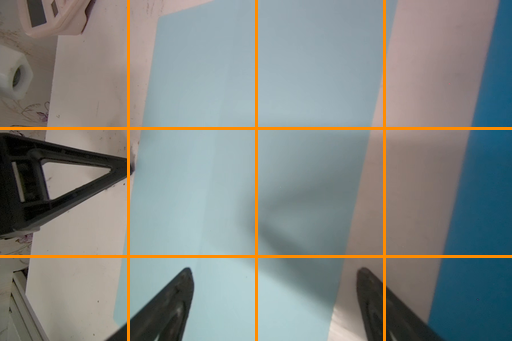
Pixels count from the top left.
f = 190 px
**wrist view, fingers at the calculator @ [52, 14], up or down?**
I'd say up.

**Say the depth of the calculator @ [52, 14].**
263 millimetres or so.

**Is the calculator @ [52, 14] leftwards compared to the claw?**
Yes.

